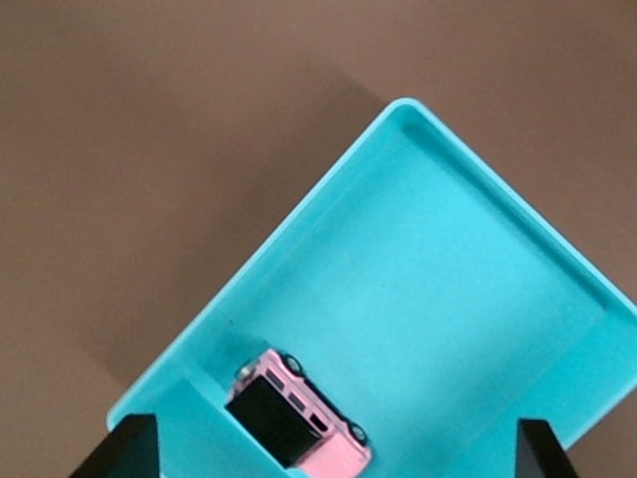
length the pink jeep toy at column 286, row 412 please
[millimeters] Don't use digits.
one hundred twenty-seven millimetres
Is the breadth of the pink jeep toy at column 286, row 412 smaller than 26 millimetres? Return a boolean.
false
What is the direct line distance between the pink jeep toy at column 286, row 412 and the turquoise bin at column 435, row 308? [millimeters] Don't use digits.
one hundred forty-three millimetres
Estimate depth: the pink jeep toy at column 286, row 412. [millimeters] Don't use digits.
four hundred sixty-nine millimetres
